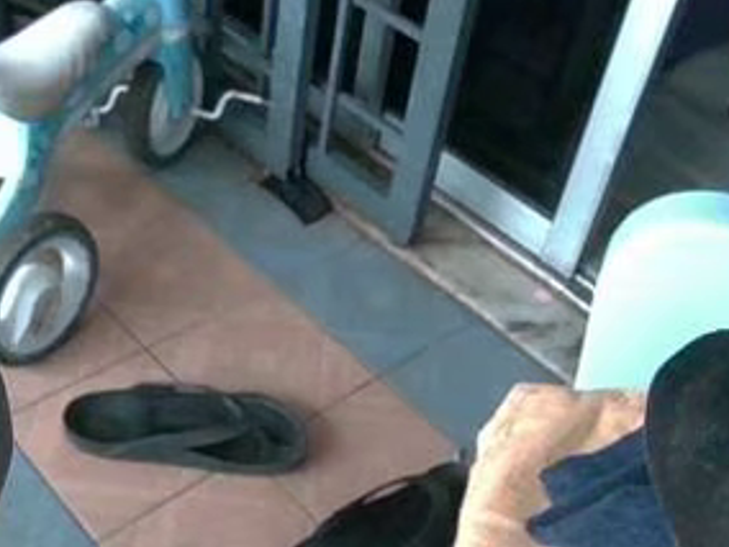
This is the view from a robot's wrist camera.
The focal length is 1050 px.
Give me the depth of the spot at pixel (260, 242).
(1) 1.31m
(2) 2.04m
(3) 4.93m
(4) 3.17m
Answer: 1
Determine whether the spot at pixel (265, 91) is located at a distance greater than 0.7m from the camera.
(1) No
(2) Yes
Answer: 2
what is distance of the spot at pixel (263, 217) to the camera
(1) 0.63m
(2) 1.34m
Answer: 2
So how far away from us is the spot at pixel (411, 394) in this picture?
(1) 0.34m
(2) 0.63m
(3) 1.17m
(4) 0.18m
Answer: 3
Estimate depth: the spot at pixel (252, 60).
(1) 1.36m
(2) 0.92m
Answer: 1
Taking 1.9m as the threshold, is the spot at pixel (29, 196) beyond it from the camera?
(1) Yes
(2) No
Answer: 2
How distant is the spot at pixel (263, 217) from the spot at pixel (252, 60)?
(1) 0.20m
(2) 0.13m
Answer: 1
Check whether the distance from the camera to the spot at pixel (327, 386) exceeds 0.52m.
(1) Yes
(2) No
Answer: 1
